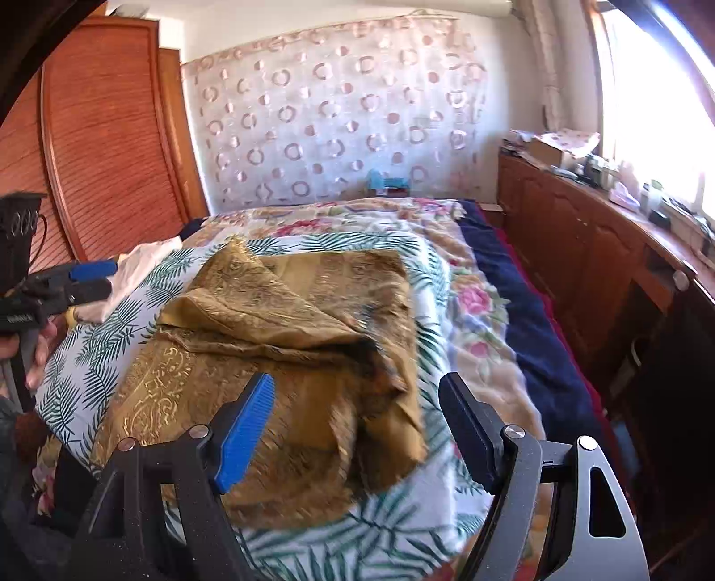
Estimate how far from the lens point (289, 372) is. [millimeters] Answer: 211
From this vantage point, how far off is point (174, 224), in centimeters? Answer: 116.6
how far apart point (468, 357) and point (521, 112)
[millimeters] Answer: 2004
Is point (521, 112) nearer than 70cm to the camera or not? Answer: No
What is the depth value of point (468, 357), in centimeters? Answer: 57.6
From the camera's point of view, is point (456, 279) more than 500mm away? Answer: Yes
